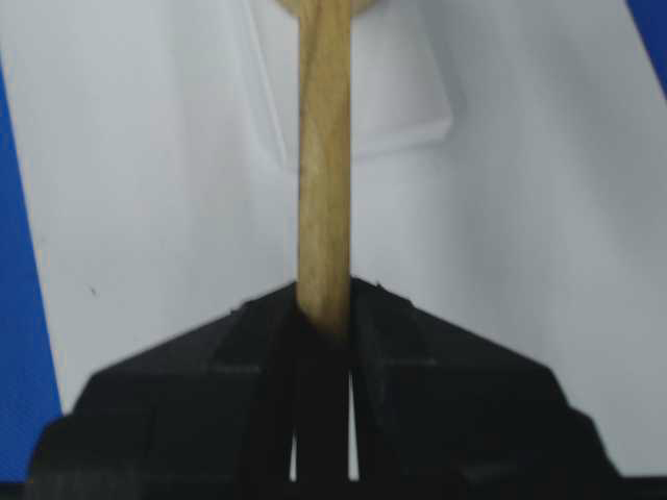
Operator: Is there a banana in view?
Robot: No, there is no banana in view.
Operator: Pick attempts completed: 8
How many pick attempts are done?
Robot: 8 attempts
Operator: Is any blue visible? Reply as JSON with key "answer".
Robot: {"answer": "yes"}
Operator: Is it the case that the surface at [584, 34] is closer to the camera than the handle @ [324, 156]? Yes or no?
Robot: no
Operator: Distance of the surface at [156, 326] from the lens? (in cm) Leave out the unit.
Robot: 22.0
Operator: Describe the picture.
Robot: A black gripper is at the end of a tan, wood-like rod, above a white surface with a pale square piece on it and blue at the edges.
